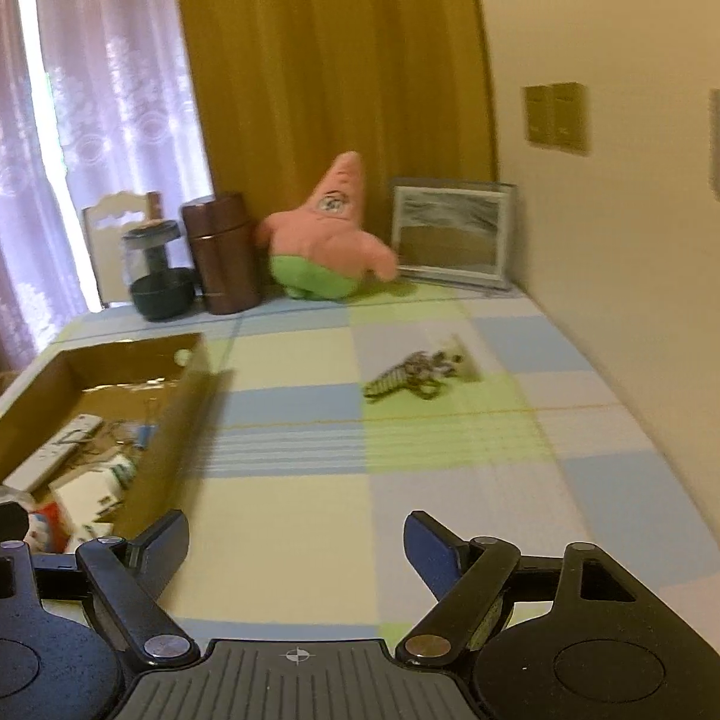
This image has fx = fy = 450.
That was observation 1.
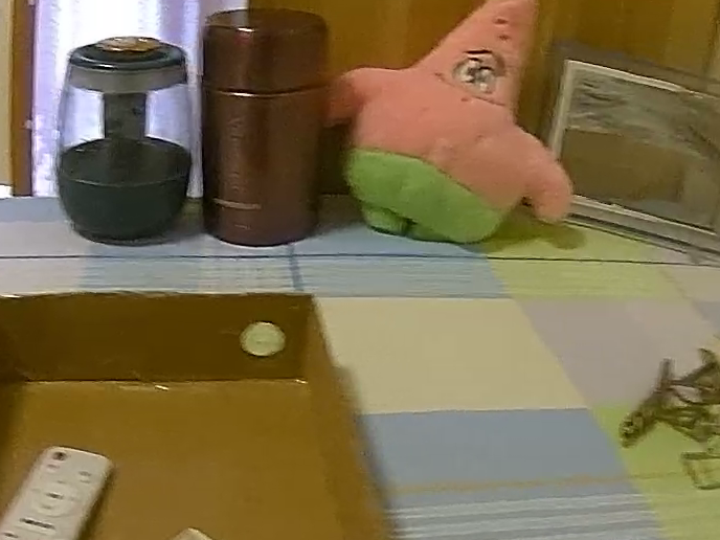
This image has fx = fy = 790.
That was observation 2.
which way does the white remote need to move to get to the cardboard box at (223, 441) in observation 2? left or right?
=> Right
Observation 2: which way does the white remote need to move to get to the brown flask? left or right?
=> Right
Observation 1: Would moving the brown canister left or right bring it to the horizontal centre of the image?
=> Right
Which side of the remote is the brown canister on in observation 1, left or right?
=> Right
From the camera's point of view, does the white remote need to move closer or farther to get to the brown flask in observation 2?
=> Farther
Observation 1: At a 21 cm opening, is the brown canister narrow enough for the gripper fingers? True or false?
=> True
